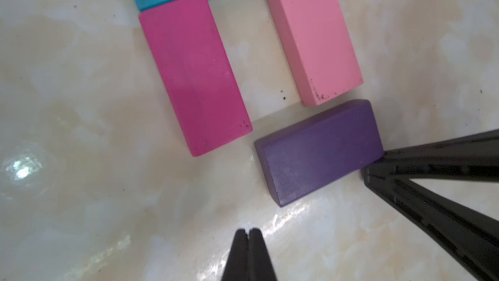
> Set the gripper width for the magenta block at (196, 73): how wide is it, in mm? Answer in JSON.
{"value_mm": 28}
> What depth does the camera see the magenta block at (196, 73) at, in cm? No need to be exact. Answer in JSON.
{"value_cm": 10}
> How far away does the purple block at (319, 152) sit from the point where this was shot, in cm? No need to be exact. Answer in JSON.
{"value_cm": 12}
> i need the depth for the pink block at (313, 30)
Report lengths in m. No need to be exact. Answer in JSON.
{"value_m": 0.12}
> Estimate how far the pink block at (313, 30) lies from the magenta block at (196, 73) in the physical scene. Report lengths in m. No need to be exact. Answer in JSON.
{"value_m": 0.06}
